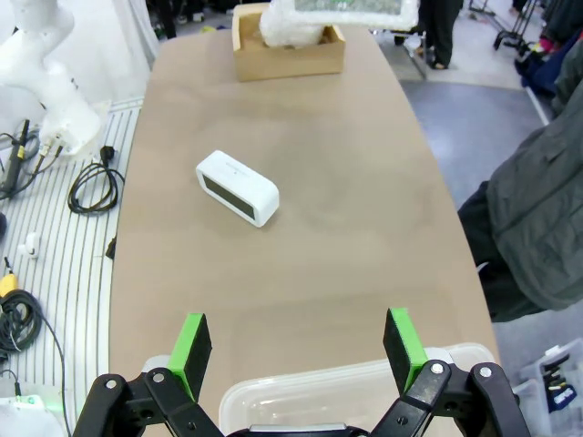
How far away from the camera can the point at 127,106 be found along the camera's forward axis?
877 millimetres

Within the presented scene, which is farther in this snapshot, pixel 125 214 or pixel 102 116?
pixel 102 116

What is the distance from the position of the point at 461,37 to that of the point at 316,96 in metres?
2.772

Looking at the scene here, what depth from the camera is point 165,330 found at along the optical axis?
17.80 inches

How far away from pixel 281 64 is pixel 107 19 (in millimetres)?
1399

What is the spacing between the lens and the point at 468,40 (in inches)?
96.89

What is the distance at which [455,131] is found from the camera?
1869 millimetres

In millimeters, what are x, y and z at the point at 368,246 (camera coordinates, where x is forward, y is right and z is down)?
(515, 121, 33)

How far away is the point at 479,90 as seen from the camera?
6.884 feet

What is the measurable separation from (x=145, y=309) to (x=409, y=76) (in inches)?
89.83

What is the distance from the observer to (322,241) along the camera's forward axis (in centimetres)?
52.0

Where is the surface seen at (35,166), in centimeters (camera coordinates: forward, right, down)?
(76.9, -76.6, -17.6)

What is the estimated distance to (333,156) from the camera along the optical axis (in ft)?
1.970

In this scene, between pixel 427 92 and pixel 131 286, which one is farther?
pixel 427 92

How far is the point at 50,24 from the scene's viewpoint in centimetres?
49.7

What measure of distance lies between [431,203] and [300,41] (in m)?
0.502

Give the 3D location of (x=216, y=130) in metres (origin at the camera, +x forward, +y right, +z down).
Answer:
(0.633, -0.151, -0.189)

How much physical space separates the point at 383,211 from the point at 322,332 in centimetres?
22.6

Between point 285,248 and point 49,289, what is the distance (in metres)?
0.565

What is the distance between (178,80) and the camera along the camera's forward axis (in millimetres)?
720

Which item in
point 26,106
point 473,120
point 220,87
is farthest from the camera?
point 473,120

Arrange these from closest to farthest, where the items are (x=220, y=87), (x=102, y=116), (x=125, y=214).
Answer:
(x=125, y=214), (x=220, y=87), (x=102, y=116)

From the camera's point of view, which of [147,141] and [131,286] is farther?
[147,141]
